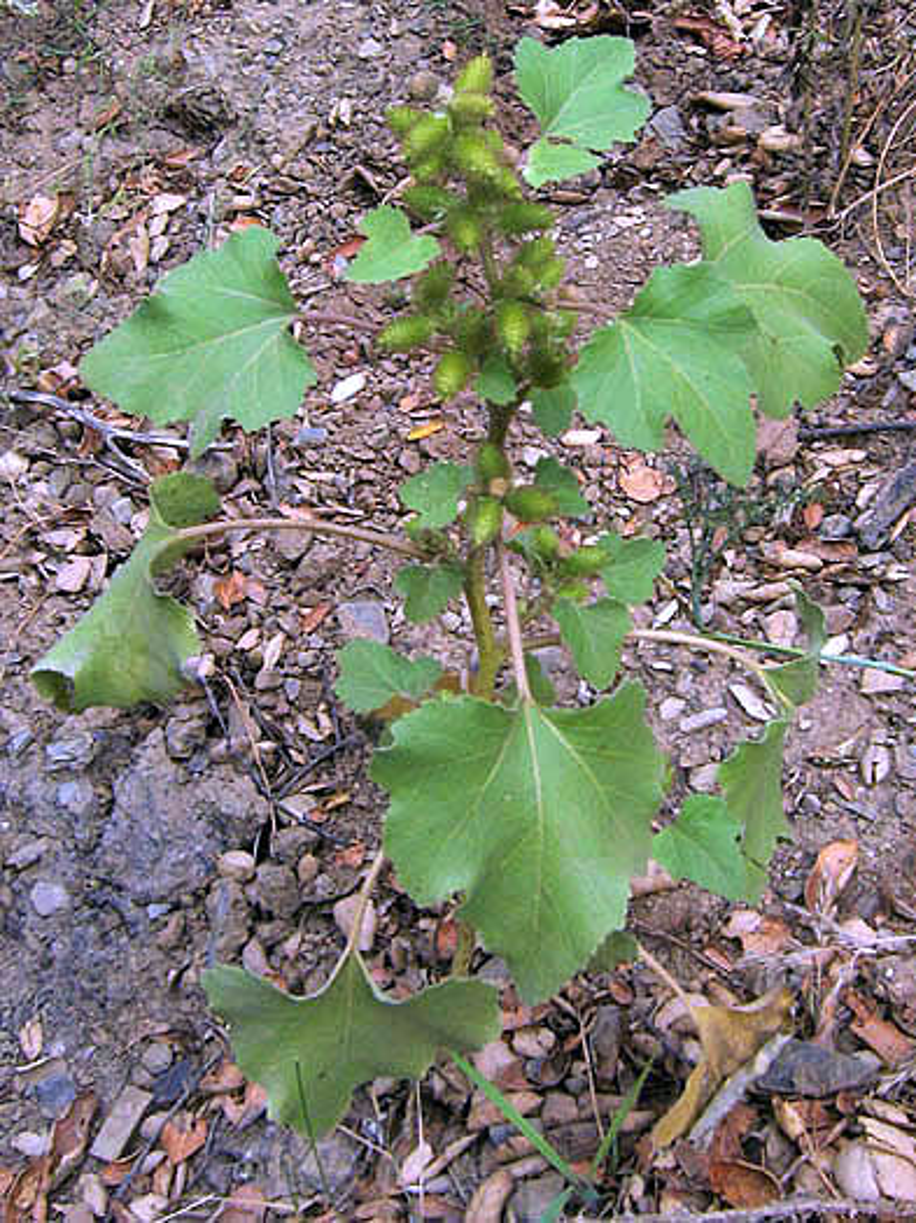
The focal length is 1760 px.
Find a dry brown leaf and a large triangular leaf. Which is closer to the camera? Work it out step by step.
Dry brown leaf: at (723, 1054), depth ≈ 65.8 cm
Large triangular leaf: at (525, 821), depth ≈ 59.8 cm
Depths: 59.8 < 65.8
Answer: large triangular leaf
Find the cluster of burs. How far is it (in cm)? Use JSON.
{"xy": [483, 236], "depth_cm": 61.5}
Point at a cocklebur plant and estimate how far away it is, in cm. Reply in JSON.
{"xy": [474, 541], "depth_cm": 63.8}
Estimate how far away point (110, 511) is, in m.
0.94
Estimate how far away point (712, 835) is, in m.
0.66
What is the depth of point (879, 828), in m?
0.78
